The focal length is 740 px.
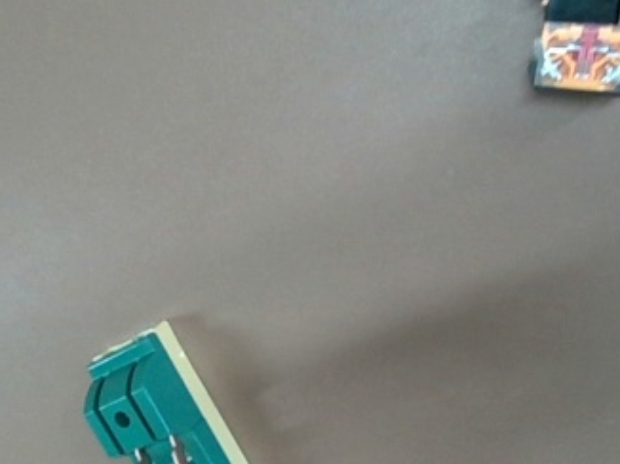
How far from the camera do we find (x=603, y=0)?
0.278 m

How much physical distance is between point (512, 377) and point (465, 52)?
0.146 m

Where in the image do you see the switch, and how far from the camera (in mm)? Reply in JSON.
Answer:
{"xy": [177, 442], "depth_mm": 354}

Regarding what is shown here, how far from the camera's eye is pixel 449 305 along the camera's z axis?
0.343 meters

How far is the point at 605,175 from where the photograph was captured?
316 millimetres

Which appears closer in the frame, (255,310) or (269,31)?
(269,31)

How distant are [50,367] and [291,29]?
23.0 cm

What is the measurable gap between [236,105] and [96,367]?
151mm

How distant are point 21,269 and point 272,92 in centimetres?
17.4

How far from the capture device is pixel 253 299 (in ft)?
1.200

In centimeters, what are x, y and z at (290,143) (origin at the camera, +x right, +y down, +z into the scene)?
(-1.0, -4.0, 34.5)

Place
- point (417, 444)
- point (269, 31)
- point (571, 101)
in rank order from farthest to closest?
point (417, 444) > point (269, 31) > point (571, 101)

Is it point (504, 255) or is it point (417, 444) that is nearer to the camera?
point (504, 255)

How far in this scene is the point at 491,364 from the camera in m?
0.344

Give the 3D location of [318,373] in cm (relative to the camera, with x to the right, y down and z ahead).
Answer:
(0.4, 7.1, 36.6)

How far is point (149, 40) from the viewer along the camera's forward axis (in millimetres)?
352

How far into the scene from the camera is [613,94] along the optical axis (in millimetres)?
309

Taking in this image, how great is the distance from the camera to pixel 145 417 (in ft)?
1.119
